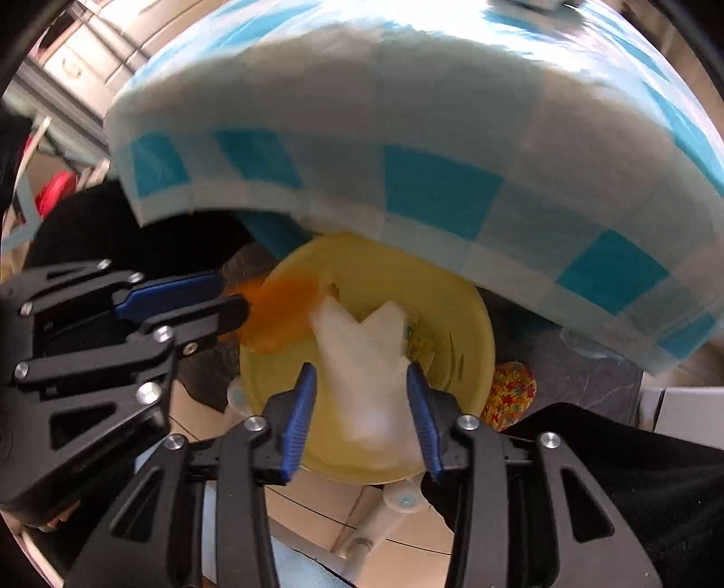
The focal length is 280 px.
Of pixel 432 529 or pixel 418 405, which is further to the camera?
pixel 432 529

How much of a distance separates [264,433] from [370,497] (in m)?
0.43

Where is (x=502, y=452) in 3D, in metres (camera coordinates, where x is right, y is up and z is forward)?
(0.044, -0.046, 0.069)

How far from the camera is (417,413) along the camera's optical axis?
102 millimetres

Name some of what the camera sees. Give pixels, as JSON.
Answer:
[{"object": "yellow bin", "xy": [475, 326]}, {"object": "colourful cloth", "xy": [511, 393]}, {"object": "blurred orange peel", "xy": [271, 311]}, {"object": "white tissue", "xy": [362, 362]}, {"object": "blue-and-white checked tablecloth", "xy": [407, 135]}]

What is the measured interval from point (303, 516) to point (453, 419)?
1.604ft

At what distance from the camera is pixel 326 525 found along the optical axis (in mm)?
387

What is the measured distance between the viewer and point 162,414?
0.254ft

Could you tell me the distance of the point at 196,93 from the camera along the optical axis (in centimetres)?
6.6

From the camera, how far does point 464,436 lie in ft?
0.26

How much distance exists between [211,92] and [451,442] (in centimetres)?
14.3

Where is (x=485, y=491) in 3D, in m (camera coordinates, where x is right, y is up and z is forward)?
(0.032, -0.049, 0.054)

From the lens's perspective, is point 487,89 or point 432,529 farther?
point 432,529

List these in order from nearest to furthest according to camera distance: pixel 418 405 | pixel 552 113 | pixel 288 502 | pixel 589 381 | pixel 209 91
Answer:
pixel 552 113, pixel 209 91, pixel 418 405, pixel 589 381, pixel 288 502

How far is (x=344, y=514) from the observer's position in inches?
15.34

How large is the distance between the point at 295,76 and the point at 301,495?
1.806ft

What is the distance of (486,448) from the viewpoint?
7.1 centimetres

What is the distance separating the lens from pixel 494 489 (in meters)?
0.06
